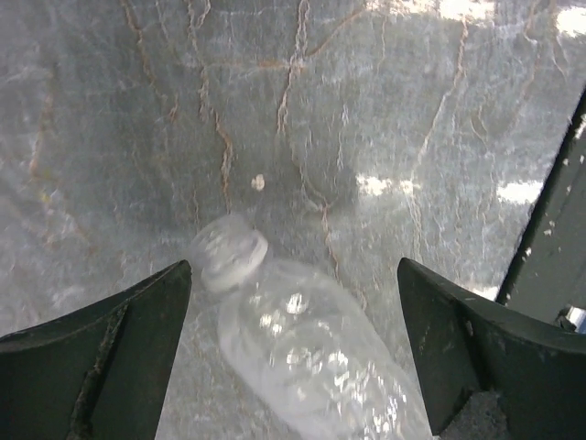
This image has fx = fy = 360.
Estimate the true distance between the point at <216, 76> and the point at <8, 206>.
Around 11.8 centimeters.
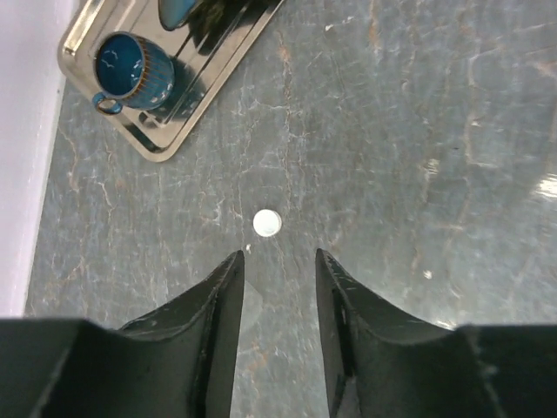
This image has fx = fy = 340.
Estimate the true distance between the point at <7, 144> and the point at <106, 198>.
Around 16.3 centimeters.
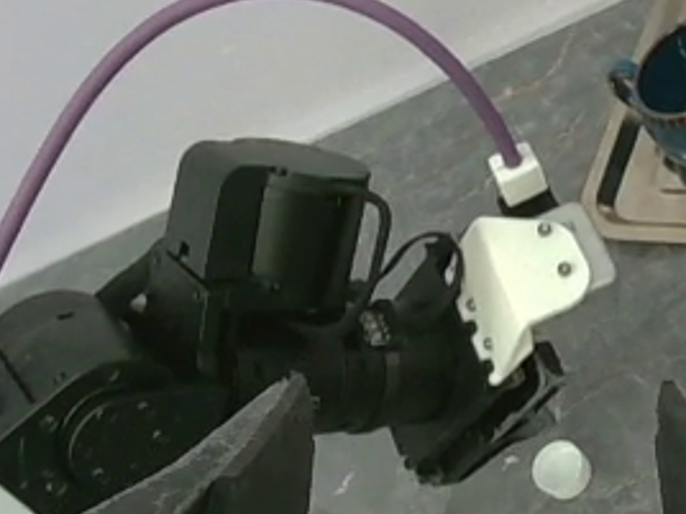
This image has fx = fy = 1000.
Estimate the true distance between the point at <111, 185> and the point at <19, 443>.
Around 68.3 centimeters.
